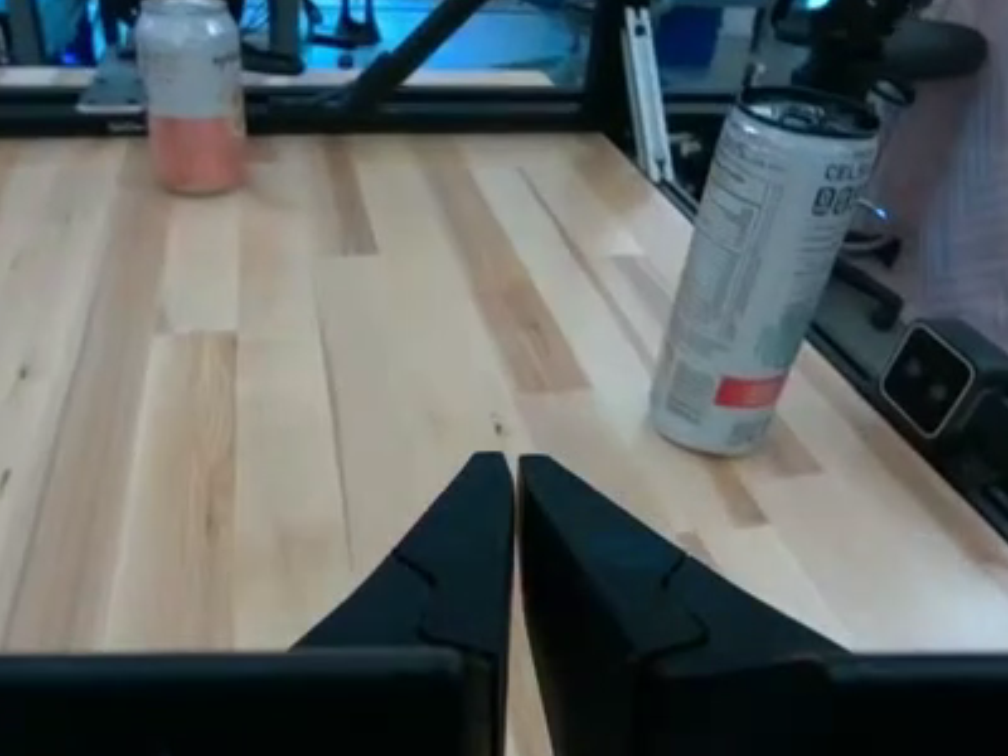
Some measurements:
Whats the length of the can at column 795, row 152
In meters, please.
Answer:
approximately 0.16 m
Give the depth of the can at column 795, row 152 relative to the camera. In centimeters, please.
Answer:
approximately 29 cm
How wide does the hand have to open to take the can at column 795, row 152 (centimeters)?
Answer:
approximately 5 cm
